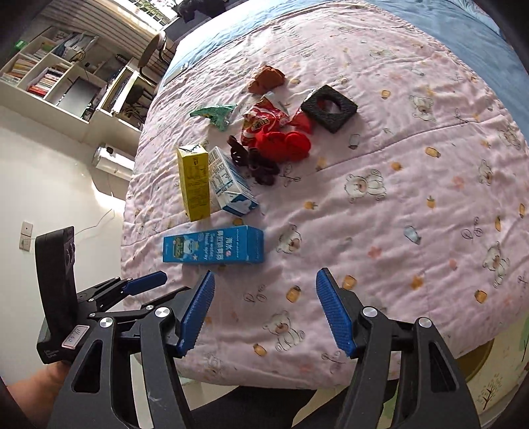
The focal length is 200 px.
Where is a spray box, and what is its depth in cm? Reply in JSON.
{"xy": [213, 246], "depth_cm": 27.4}
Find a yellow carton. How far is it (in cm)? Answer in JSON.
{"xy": [194, 183], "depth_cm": 28.7}
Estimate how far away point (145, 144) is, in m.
0.587
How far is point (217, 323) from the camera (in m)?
0.299
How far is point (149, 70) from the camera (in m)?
1.367
